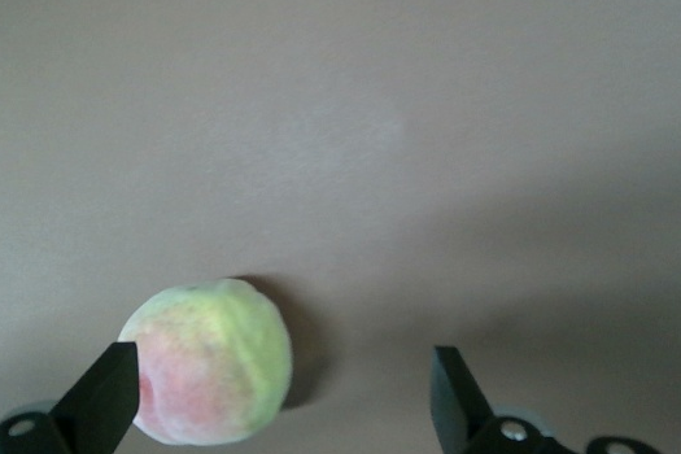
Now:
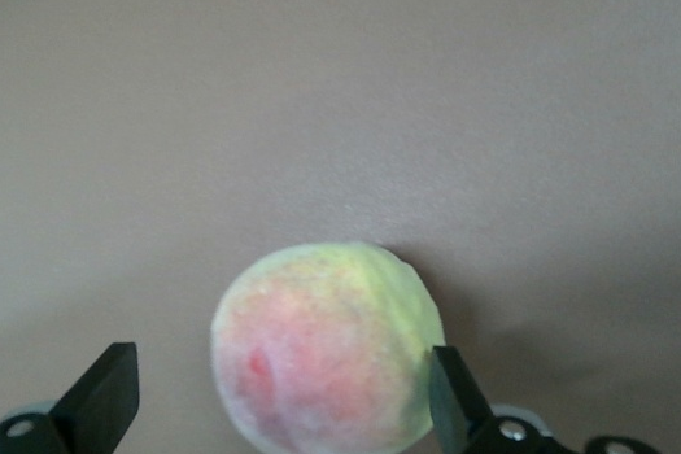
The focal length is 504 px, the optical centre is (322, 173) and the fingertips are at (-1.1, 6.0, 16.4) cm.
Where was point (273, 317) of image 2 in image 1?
[152, 351]
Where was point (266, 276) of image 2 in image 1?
[150, 319]
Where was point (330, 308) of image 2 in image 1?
[191, 347]
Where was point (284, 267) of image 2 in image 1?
[163, 312]
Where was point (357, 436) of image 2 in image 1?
[210, 433]
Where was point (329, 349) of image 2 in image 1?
[189, 376]
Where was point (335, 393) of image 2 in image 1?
[192, 406]
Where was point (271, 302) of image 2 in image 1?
[152, 340]
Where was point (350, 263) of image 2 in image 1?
[210, 311]
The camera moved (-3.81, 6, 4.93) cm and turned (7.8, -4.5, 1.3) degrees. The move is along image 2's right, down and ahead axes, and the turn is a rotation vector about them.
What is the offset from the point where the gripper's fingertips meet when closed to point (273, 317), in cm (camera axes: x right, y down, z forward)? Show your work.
Match in image 1: (152, 351)
Lens distortion: small
Without the rotation = (152, 351) rotated by (-7.8, 4.5, -1.3) degrees = (191, 431)
Disparity in y = 431 − 317 = 114 px
Pixels from centre = 431 − 173 = 258 px
Depth = (focal length × move down − pixels from centre × move ahead) / disparity = (504 × 6 − 258 × 4.93) / 114 = (3024 − 1271.94) / 114 = 1752.06 / 114 = 15.4 cm
Right of the camera = (x − centre x) × depth / focal length = (273 − 322) × 15.4 / 504 = -1.5 cm
Down from the camera = (y − centre y) × depth / focal length = (317 − 173) × 15.4 / 504 = 4.4 cm
From the fingertips = (right, down, depth) − fingertips = (-1.5, 4.4, 15.4) − (-1.1, 6.0, 16.4) = (-0.4, -1.6, -1.0) cm
Is that point where the fingertips would close? maybe
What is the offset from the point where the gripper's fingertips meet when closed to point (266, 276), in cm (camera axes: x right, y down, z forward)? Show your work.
Match in image 1: (150, 319)
Lens distortion: small
Without the rotation = (150, 319) rotated by (-7.8, 4.5, -1.3) degrees = (190, 396)
Disparity in y = 396 − 276 = 120 px
Pixels from centre = 396 − 173 = 223 px
Depth = (focal length × move down − pixels from centre × move ahead) / disparity = (504 × 6 − 223 × 4.93) / 120 = (3024 − 1099.39) / 120 = 1924.61 / 120 = 16.0 cm
Right of the camera = (x − centre x) × depth / focal length = (266 − 322) × 16.0 / 504 = -1.8 cm
Down from the camera = (y − centre y) × depth / focal length = (276 − 173) × 16.0 / 504 = 3.3 cm
From the fingertips = (right, down, depth) − fingertips = (-1.8, 3.3, 16.0) − (-1.1, 6.0, 16.4) = (-0.7, -2.7, -0.4) cm
Is that point where the fingertips would close? no
